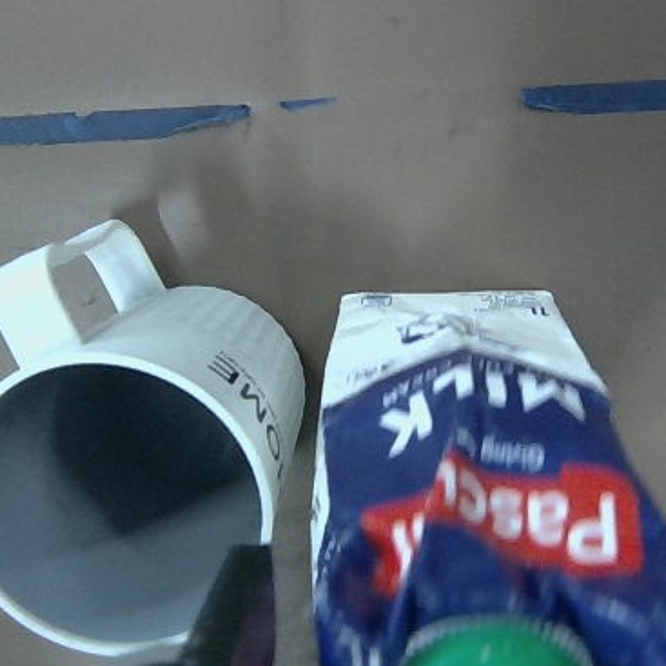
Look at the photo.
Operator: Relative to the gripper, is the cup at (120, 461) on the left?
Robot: Yes.
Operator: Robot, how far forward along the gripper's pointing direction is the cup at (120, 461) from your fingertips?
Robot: Around 12.5cm to go.
